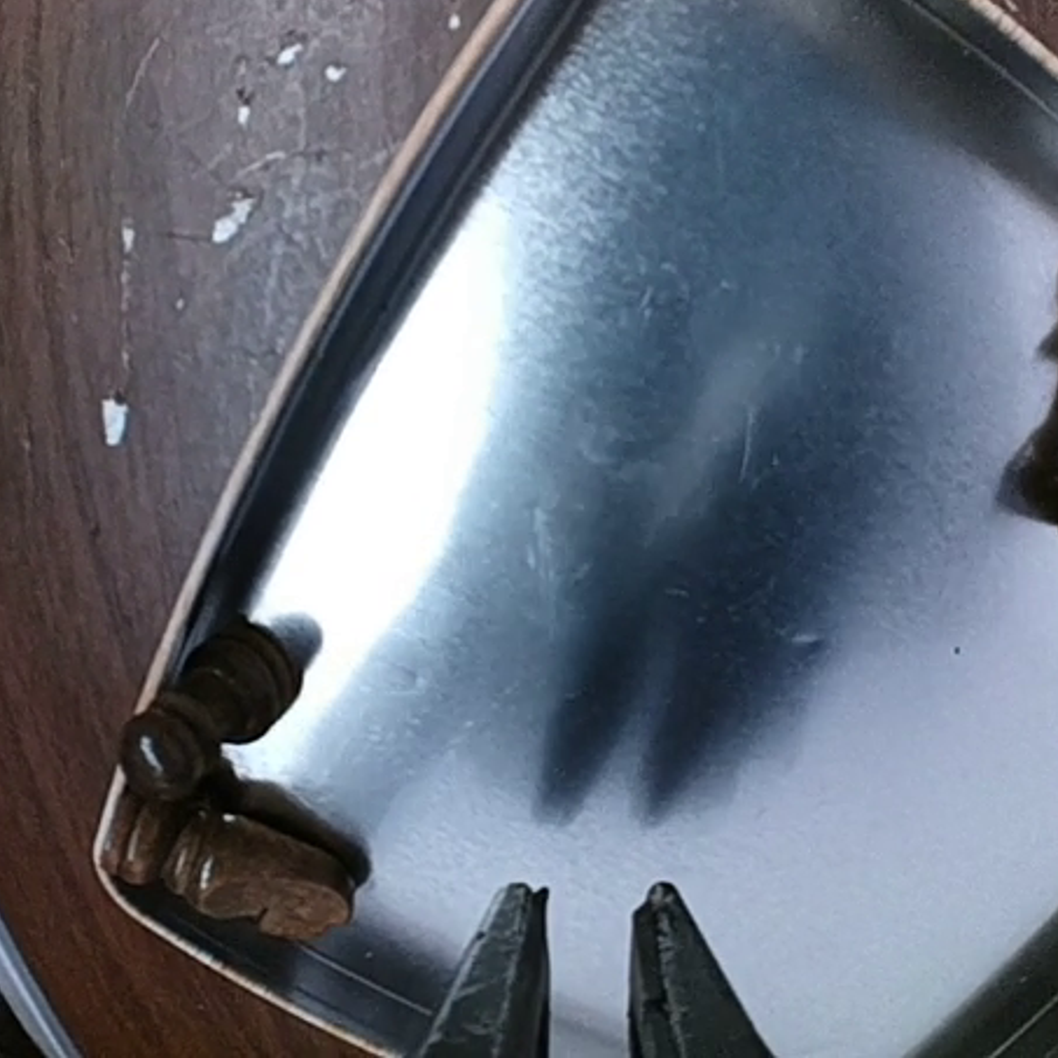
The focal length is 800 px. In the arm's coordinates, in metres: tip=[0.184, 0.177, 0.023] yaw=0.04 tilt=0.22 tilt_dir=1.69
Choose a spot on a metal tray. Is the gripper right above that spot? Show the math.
Metal tray: pixel (671, 379)
Where the gripper would land: (590, 848)
Offset right in the image ~ 0.011 m
Offset up in the image ~ 0.067 m
Image right, in the arm's axes = (cos(yaw), sin(yaw)) = (cos(0.04), sin(0.04)) = (0.999, 0.040)
Image up, in the arm's axes = (-sin(yaw), cos(yaw)) = (-0.040, 0.999)
Move = offset right * image right + offset up * image up = 0.011 * (0.999, 0.040) + 0.067 * (-0.040, 0.999) = (0.008, 0.067) m
New position = tip + move = (0.184, 0.177) + (0.008, 0.067) = (0.192, 0.244) m
Distance to move = sqrt(0.008**2 + 0.067**2) = 0.067 m
Lined up (within 0.02 m)? 0.067 >= 0.02, so no
